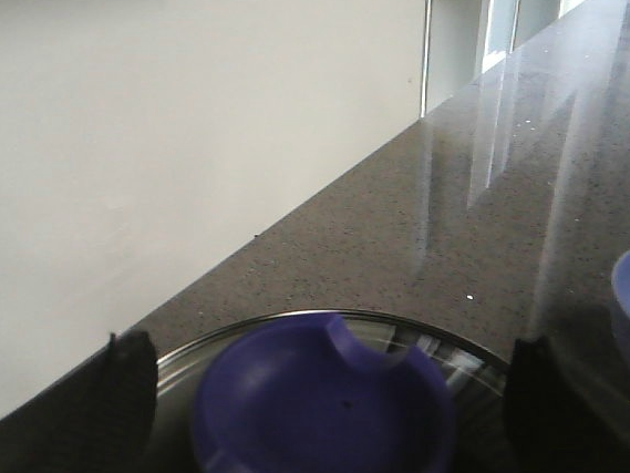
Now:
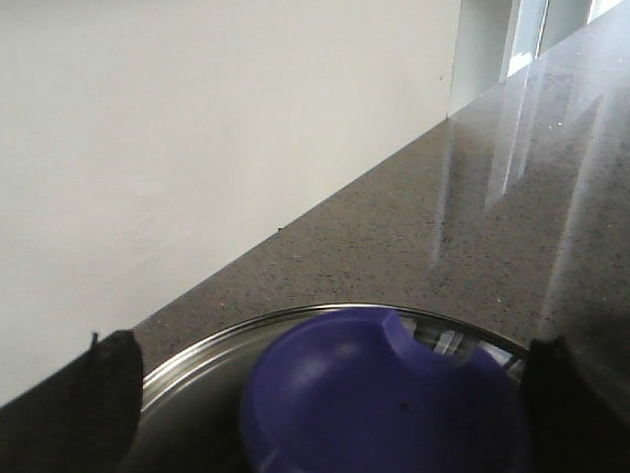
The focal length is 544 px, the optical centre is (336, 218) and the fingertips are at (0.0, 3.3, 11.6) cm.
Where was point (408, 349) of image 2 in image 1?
[351, 350]
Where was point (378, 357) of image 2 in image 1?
[323, 359]
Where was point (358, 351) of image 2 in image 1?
[304, 355]
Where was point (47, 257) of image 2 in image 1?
[25, 273]
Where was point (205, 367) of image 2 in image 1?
[176, 377]
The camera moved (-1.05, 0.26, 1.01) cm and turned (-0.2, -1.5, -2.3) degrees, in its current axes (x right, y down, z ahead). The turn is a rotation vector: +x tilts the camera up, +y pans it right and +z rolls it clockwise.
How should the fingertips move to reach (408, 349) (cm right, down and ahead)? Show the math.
Same point in image 1: (351, 350)
Lens distortion: small
Corrected for the turn = (351, 350) rotated by (0.2, 1.5, 2.3) degrees = (360, 349)
Parallax in x = 360 - 408 = -48 px
Pixels from centre = 360 - 336 = 24 px
Depth = (focal length * move right - pixels from centre * move ahead) / parallax = (544 * (-1.05) - 24 * 1.01) / (-48) = (-571.2 - 24.24) / (-48) = -595.44 / (-48) = 12.4 cm
Right of the camera = (x - centre x) * depth / focal length = (408 - 336) * 12.4 / 544 = 1.6 cm
Down from the camera = (y - centre y) * depth / focal length = (349 - 218) * 12.4 / 544 = 3.0 cm
From the fingertips = (right, down, depth) - fingertips = (1.6, 3.0, 12.4) - (0.0, 3.3, 11.6) = (1.6, -0.3, 0.8) cm
Between the fingers? maybe
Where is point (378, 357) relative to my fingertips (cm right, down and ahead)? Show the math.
Same point in image 1: (323, 359)
Lens distortion: small
Corrected for the turn = (323, 359) rotated by (0.2, 1.5, 2.3) degrees = (332, 357)
Parallax in x = 332 - 378 = -46 px
Pixels from centre = 332 - 336 = -4 px
Depth = (focal length * move right - pixels from centre * move ahead) / parallax = (544 * (-1.05) - (-4) * 1.01) / (-46) = (-571.2 - (-4.04)) / (-46) = -567.16 / (-46) = 12.3 cm
Right of the camera = (x - centre x) * depth / focal length = (378 - 336) * 12.3 / 544 = 0.9 cm
Down from the camera = (y - centre y) * depth / focal length = (357 - 218) * 12.3 / 544 = 3.1 cm
From the fingertips = (right, down, depth) - fingertips = (0.9, 3.1, 12.3) - (0.0, 3.3, 11.6) = (0.9, -0.2, 0.7) cm
Between the fingers? maybe
